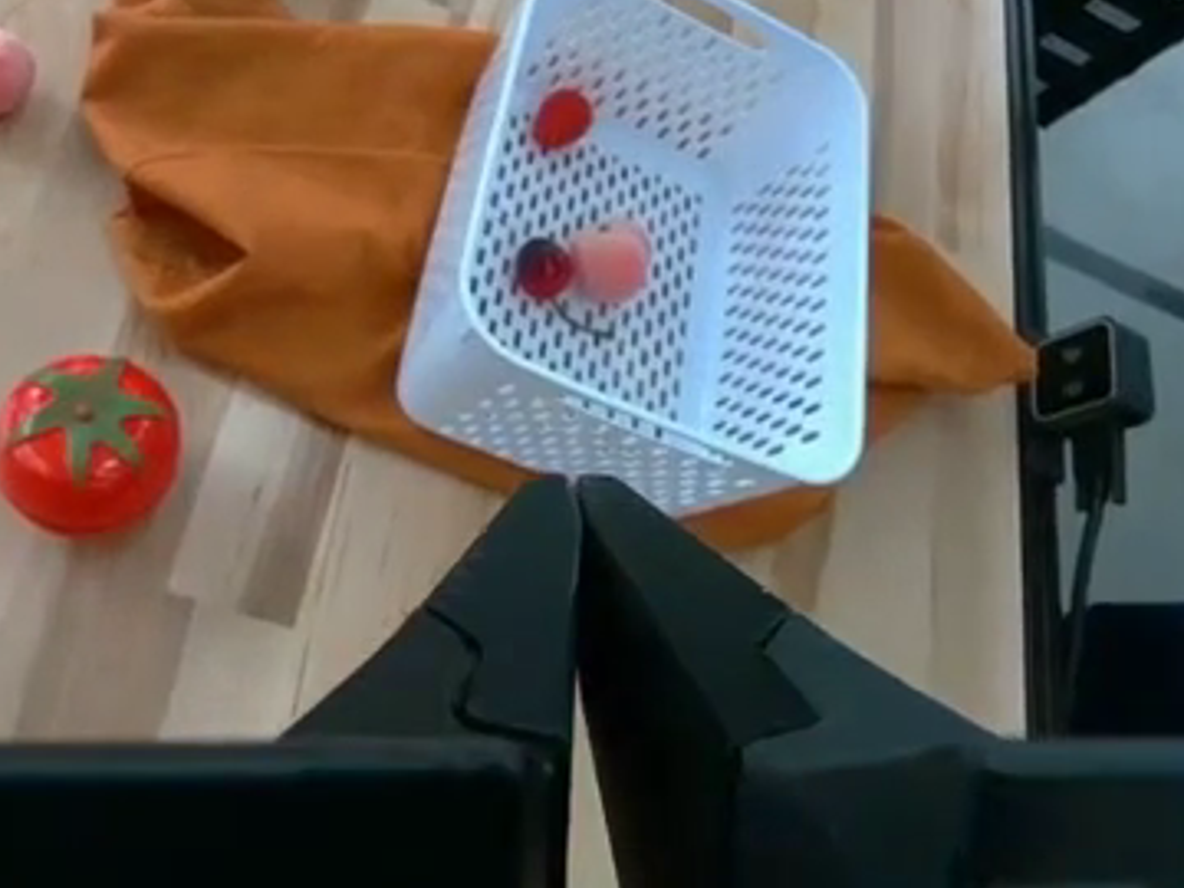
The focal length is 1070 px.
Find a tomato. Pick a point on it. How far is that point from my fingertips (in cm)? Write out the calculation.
Where the fingertips would meet: pixel (592, 531), depth ≈ 11.0 cm
Tomato: pixel (87, 419), depth ≈ 30.9 cm
Ahead = object depth − fingertip depth = 30.9 − 11.0 = 19.9 cm
Right of the fingertips ≈ -12.8 cm
Down from the fingertips ≈ 0.2 cm
Straight-line distance = √(ahead² + right² + down²) = √(19.9² + (-12.8)² + 0.2²) = 23.7 cm
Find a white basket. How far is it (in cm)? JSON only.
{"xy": [498, 389], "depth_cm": 32.8}
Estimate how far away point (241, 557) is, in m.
0.359
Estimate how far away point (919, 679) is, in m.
0.445
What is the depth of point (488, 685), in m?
0.064
